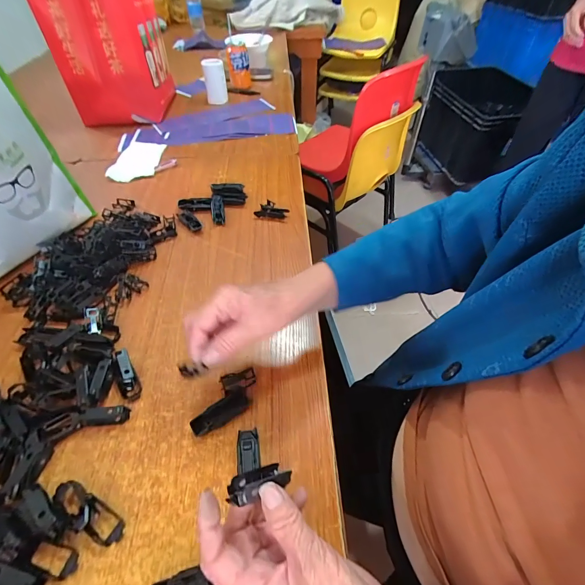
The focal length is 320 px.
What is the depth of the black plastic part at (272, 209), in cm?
60.0
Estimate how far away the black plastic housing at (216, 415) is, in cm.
35.3
